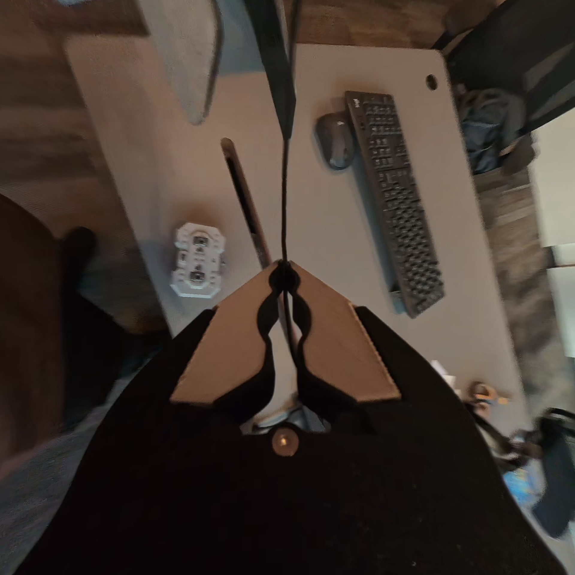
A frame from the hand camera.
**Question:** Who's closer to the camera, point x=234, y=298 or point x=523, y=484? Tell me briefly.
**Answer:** Point x=234, y=298 is the nearer one.

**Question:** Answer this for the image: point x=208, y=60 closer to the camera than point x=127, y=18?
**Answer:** Yes.

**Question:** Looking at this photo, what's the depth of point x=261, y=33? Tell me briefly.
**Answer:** About 128 mm.

